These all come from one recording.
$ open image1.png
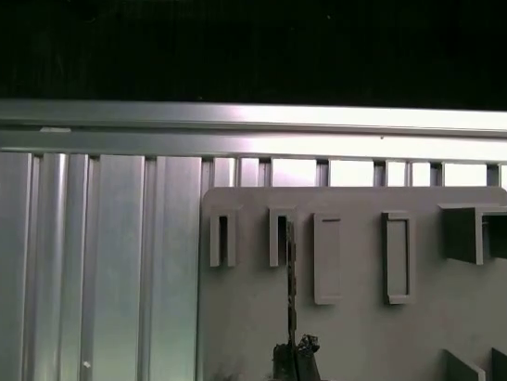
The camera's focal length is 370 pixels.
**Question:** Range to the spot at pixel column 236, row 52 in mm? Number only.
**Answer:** 1075

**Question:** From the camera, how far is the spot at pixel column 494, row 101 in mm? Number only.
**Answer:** 1048

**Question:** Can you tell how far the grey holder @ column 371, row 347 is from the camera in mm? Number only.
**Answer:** 237

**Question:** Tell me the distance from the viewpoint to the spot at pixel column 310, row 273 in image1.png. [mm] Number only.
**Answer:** 241

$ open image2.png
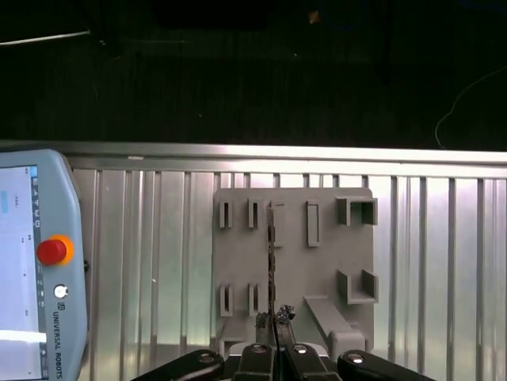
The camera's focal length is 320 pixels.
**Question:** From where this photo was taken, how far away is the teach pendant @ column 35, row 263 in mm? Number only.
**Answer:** 379

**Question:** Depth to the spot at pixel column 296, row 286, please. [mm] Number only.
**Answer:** 411

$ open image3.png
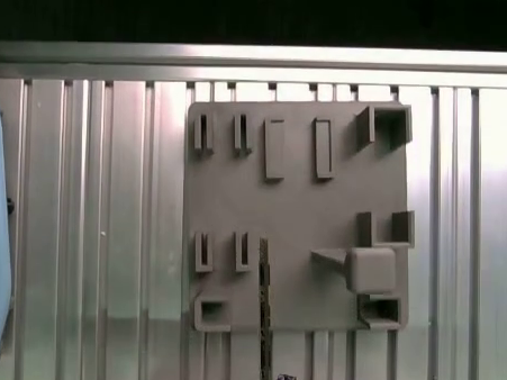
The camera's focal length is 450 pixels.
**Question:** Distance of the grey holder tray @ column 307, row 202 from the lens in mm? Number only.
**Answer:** 424

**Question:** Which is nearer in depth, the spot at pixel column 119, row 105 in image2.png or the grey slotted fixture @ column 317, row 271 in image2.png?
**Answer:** grey slotted fixture @ column 317, row 271 in image2.png

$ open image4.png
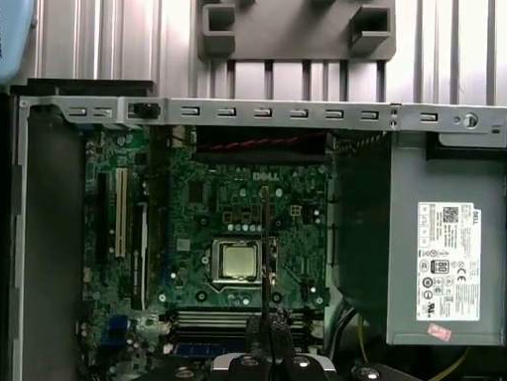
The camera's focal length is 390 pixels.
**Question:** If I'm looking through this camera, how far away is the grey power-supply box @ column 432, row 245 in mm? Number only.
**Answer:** 261

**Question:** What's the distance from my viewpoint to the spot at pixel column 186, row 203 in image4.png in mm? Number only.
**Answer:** 395

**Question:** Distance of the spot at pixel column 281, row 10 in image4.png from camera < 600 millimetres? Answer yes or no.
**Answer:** yes

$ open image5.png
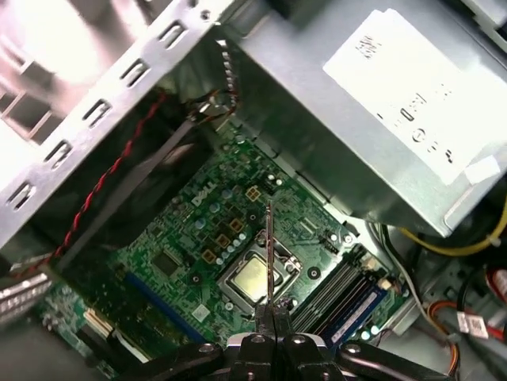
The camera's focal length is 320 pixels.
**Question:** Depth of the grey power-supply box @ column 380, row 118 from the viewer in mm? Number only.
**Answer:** 142

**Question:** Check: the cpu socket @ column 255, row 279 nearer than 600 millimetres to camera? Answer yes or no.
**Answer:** yes

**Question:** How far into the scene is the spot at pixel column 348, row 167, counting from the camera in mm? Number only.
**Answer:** 165

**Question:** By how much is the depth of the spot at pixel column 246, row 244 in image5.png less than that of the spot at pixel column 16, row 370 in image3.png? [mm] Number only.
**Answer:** 126

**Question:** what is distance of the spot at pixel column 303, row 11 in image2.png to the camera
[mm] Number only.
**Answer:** 1249

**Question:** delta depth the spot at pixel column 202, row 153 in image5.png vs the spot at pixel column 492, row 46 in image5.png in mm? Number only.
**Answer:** 75

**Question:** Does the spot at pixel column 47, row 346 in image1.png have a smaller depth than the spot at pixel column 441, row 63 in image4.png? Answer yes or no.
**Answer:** yes

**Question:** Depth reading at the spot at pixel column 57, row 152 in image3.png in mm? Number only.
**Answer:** 424

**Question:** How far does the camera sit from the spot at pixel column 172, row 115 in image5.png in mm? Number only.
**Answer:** 144

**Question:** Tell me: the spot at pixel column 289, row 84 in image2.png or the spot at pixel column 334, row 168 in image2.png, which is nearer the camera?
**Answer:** spot at pixel column 334, row 168 in image2.png

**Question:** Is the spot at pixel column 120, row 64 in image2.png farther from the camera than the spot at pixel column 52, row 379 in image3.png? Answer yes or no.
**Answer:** yes

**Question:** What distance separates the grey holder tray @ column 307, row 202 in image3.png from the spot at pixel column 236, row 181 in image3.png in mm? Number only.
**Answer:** 70

